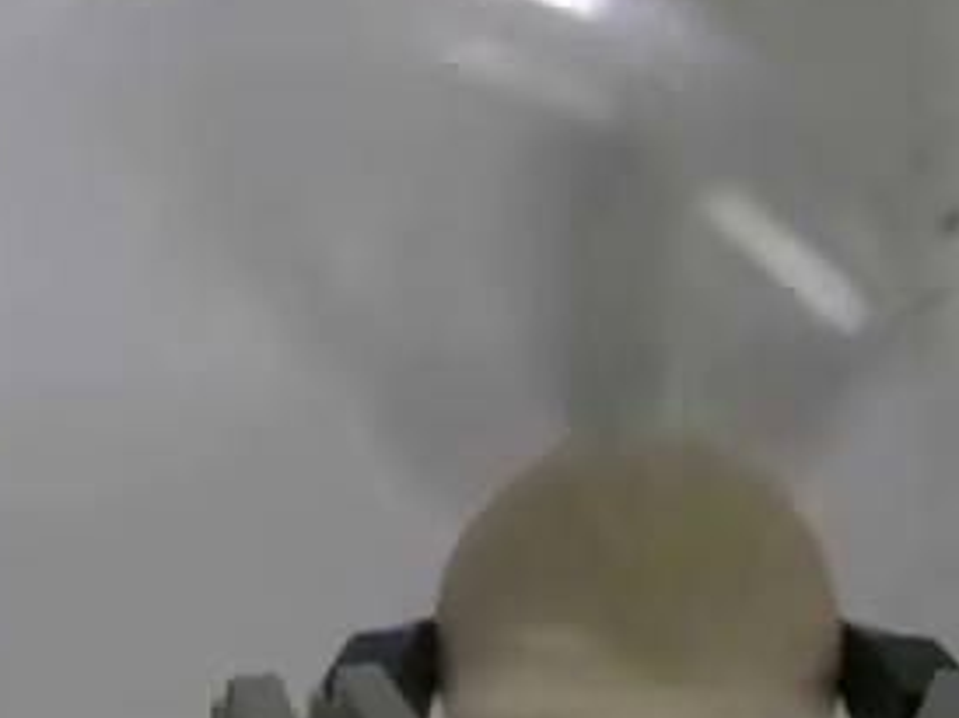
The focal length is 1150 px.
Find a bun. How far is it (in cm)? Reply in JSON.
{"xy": [635, 593], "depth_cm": 21.0}
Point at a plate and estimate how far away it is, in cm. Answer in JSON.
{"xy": [78, 432], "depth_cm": 30.4}
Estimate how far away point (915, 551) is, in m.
0.33
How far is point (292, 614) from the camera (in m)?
0.31
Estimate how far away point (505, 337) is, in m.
0.32
